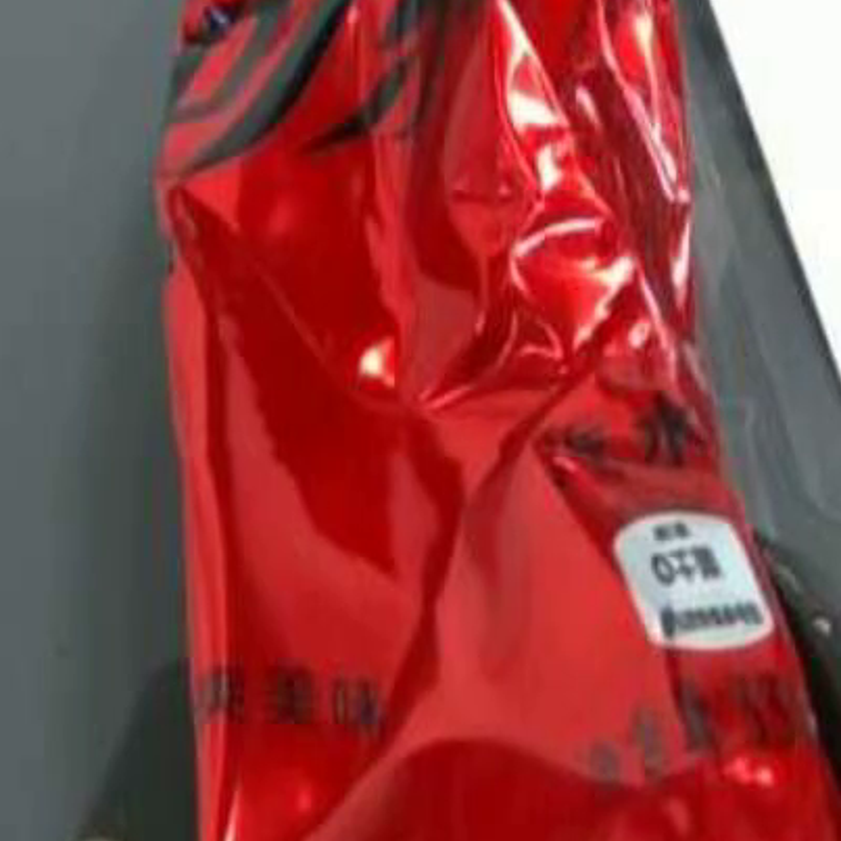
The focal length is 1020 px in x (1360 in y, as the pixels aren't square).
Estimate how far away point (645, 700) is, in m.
0.082
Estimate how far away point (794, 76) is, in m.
0.184
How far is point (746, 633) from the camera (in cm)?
8.7
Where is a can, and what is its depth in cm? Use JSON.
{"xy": [445, 416], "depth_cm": 10.2}
